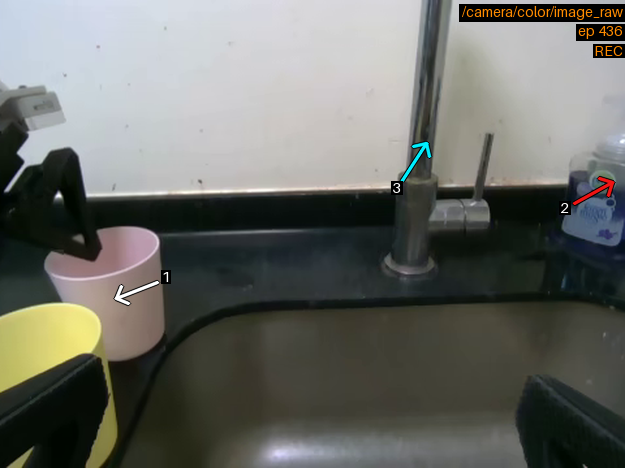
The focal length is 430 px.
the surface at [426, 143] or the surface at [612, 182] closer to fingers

surface at [426, 143]

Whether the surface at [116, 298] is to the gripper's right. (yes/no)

no

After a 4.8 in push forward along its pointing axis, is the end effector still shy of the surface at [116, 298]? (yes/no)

yes

